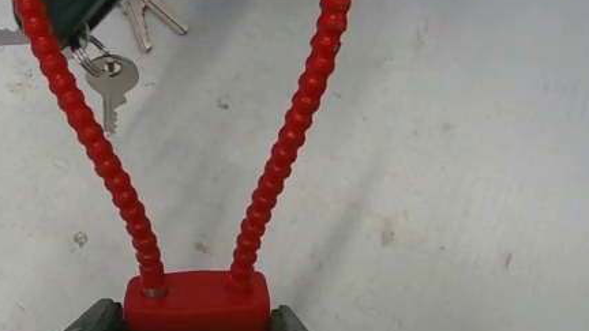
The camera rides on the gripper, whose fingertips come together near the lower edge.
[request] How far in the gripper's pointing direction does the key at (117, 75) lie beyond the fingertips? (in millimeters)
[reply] ~58 millimeters
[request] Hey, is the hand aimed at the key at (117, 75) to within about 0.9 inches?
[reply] no
